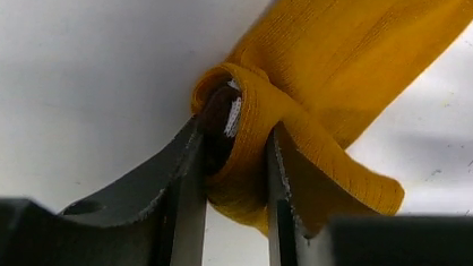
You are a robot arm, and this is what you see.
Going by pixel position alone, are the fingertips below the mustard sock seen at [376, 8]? yes
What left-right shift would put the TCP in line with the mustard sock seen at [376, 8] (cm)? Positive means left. -4.8
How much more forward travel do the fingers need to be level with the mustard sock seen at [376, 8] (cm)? 3.8
